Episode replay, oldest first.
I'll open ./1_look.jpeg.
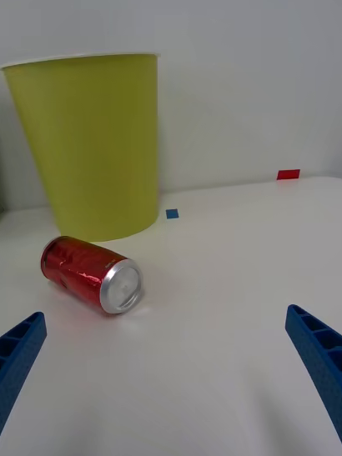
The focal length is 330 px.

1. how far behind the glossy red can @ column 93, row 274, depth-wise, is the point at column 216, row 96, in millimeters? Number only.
261
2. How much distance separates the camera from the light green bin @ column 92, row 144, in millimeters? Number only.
386
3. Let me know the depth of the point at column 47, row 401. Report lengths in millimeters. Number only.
229
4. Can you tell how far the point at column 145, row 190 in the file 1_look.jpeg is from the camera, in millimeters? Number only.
456
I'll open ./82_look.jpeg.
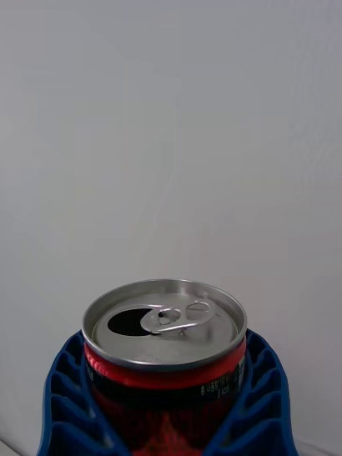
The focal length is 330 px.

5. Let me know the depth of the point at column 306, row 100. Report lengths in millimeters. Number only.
162
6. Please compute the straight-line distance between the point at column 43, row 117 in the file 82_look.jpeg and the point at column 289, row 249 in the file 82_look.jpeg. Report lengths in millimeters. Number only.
226
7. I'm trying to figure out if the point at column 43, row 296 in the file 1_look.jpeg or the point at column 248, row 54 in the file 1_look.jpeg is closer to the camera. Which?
point at column 43, row 296 in the file 1_look.jpeg
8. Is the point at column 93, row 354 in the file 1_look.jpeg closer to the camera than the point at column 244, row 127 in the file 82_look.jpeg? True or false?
false
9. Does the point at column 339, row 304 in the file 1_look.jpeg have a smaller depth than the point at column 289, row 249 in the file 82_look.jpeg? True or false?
false
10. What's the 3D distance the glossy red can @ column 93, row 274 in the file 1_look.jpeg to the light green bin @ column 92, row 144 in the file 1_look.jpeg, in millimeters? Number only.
172
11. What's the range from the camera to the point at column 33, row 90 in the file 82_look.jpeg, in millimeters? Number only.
273
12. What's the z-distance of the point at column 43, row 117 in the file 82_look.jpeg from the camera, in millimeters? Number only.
277
